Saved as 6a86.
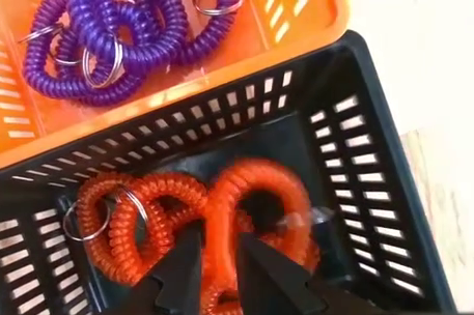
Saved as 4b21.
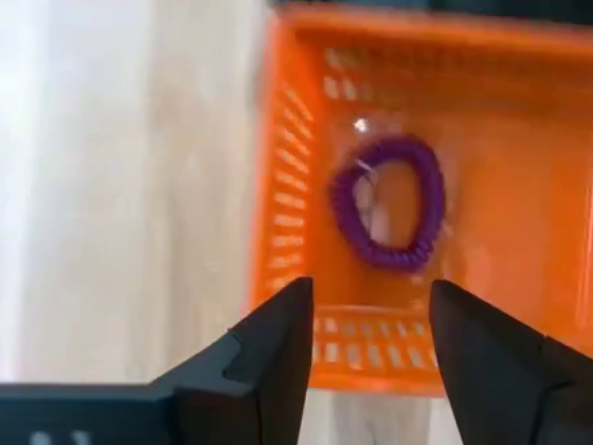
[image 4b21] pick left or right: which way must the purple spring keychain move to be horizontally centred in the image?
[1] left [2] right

1

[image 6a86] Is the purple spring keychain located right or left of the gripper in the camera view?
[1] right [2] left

2

